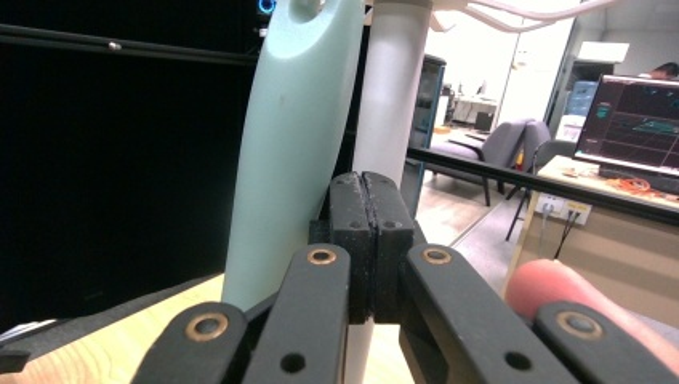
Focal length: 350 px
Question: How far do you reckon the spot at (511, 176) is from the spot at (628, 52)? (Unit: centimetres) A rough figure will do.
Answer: 442 cm

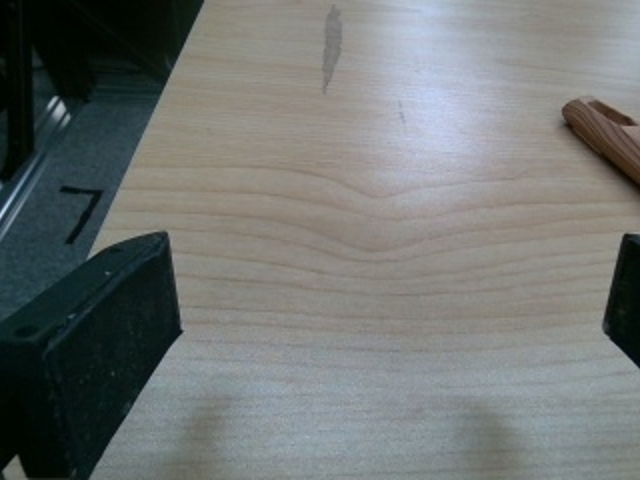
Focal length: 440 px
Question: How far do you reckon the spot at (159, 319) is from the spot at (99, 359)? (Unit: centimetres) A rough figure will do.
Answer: 2 cm

